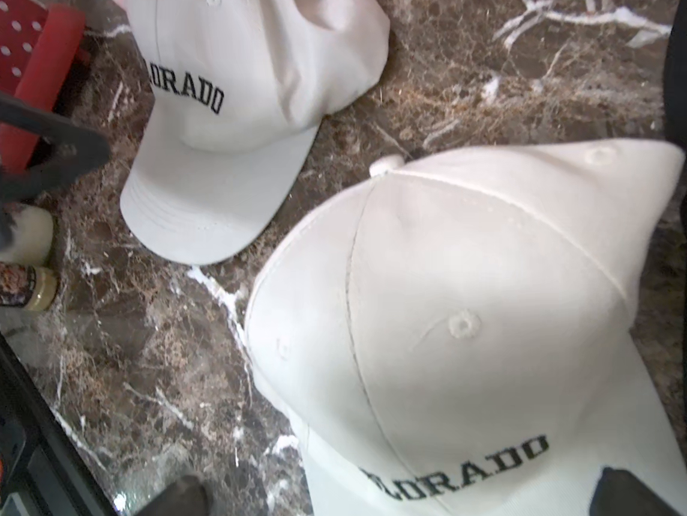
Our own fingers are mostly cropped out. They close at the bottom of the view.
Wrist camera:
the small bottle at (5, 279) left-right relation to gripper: Left
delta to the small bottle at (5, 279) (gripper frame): Left by 13.2 inches / down by 2.9 inches / forward by 9.0 inches
